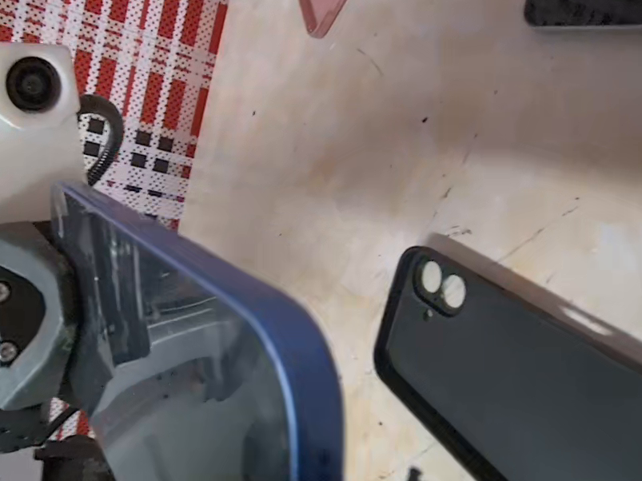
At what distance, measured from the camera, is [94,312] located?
133 mm

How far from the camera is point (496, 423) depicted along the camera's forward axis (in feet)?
0.814

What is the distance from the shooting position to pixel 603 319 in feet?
0.719

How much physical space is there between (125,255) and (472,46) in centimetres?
24.7

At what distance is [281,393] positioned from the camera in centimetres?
6.1

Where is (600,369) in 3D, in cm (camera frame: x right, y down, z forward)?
(9.8, 4.3, 21.4)

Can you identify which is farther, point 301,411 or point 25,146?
point 25,146

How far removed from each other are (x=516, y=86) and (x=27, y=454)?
46.2cm

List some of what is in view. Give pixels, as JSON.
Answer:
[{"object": "phone", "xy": [208, 423]}]

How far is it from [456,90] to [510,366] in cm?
13.9

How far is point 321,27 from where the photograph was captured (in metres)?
0.443

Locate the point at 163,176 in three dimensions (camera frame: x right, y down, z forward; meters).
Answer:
(-0.238, -0.089, 0.774)

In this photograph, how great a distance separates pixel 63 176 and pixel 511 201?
7.92 inches

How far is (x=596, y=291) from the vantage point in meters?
0.223

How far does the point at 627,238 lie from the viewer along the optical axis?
21.7 centimetres

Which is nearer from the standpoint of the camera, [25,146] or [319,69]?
[25,146]

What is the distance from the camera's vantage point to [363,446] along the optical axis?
323 mm

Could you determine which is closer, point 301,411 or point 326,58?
point 301,411
